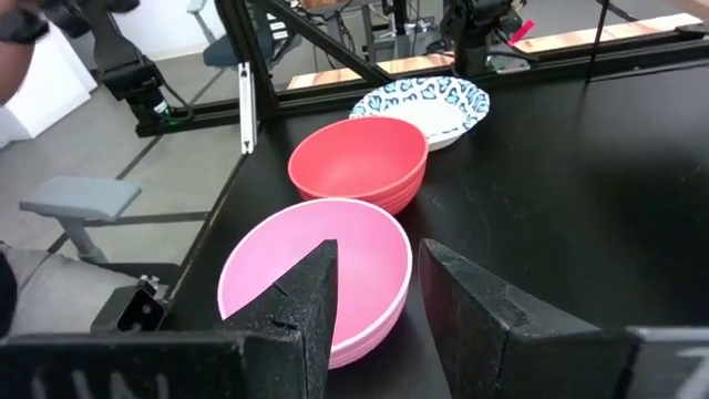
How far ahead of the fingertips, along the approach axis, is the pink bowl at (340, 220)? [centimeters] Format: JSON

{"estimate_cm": 20.7}

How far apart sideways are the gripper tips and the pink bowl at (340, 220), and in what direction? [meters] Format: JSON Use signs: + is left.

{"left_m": 0.022}

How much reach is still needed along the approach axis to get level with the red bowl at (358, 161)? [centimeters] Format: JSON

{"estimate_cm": 34.1}

